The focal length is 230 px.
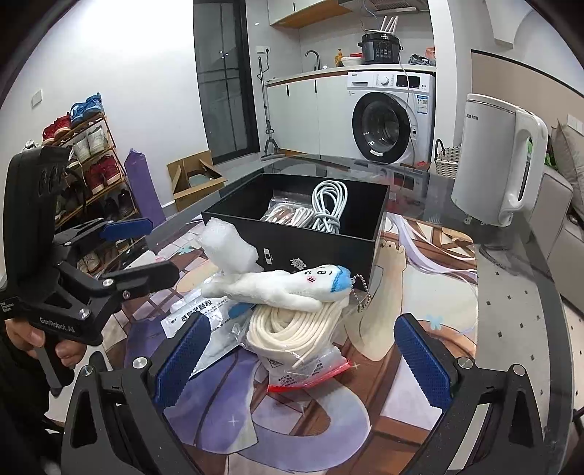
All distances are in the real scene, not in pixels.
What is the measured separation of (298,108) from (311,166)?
163.5cm

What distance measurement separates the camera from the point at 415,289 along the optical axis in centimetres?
20.9

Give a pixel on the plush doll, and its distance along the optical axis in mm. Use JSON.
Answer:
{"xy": [288, 287], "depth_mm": 149}

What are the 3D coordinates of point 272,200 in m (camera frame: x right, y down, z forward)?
(-0.043, -0.075, 0.309)

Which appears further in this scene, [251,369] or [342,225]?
[342,225]

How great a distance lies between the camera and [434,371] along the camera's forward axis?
6.5cm

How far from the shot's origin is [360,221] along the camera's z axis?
272 mm

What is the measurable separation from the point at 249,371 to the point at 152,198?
1287 millimetres

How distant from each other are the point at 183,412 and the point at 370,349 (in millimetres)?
161

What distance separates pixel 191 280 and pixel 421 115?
53.73 inches

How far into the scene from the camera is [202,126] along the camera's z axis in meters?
1.276

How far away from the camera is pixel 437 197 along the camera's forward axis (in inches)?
15.17

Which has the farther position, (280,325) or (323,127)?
(323,127)

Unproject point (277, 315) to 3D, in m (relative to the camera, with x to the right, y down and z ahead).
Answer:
(-0.018, 0.044, 0.153)

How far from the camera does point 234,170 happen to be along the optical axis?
2.111 m

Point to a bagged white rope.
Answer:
(299,329)

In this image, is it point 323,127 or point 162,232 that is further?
point 323,127

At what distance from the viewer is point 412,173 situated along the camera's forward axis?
50.0cm

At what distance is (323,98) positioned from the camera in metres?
1.512
